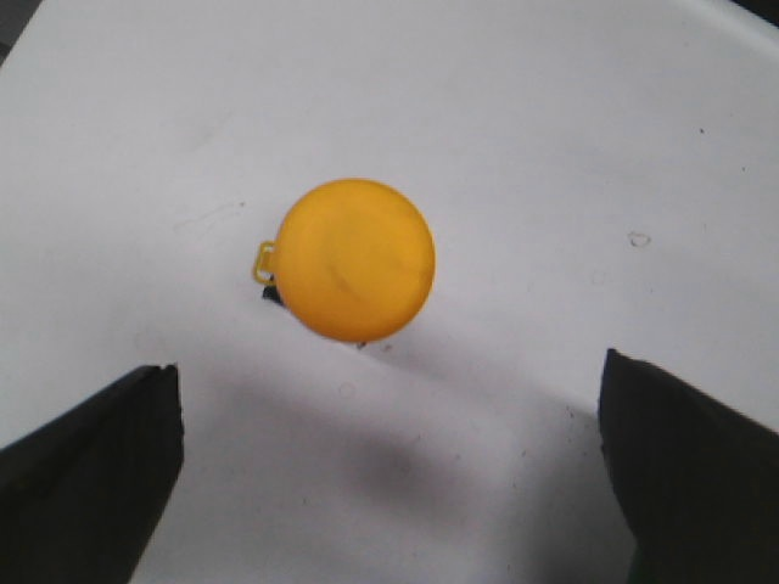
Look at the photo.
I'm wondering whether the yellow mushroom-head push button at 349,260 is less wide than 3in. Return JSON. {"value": true}
